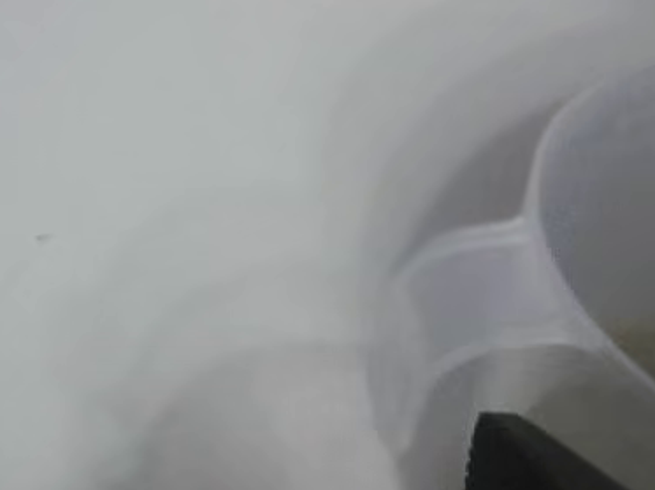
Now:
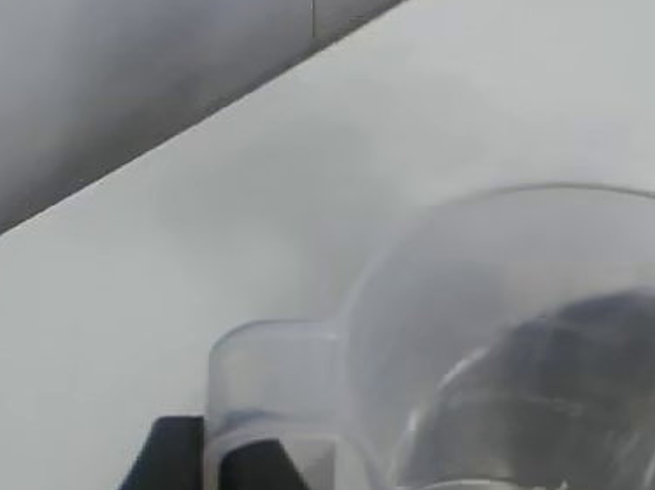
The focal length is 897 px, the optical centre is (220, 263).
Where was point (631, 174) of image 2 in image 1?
out of view
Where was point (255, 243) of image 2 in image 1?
out of view
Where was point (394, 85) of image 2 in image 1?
out of view
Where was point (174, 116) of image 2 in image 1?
out of view
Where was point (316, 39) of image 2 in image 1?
out of view
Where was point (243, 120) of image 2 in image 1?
out of view
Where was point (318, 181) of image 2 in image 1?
out of view
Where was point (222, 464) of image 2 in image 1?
on the gripper
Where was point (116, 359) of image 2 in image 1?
out of view
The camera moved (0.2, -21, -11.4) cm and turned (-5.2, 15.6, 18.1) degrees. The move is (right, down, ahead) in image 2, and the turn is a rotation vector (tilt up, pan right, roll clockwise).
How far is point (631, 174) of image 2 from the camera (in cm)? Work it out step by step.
Match in image 1: out of view, so can't triangulate
Estimated depth ≈ 45.6 cm
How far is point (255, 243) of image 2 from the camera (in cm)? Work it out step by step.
Match in image 1: out of view, so can't triangulate
Estimated depth ≈ 46.2 cm
